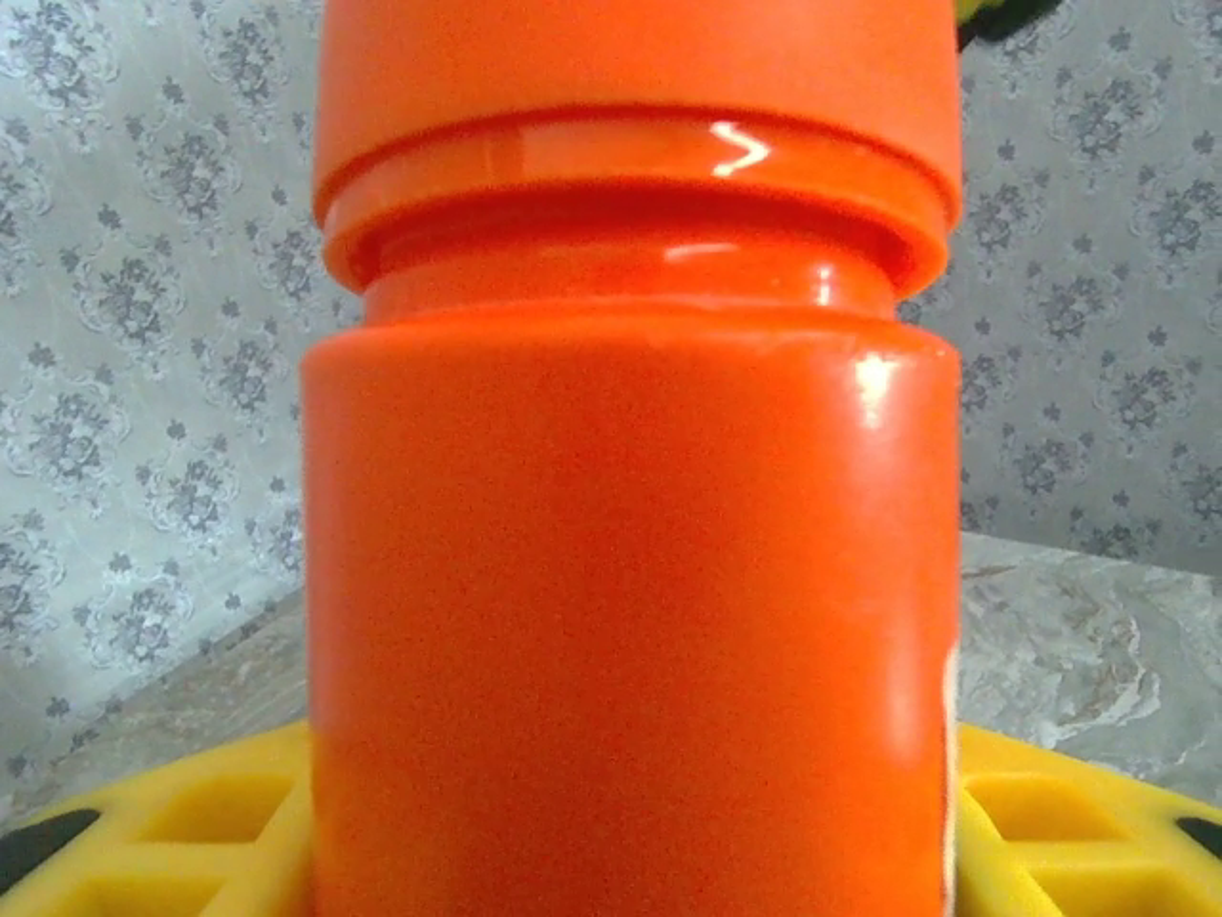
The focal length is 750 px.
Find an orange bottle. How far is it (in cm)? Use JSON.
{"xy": [634, 469], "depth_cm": 4.4}
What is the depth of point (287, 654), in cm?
49.1
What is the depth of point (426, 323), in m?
0.047
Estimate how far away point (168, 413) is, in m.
0.468
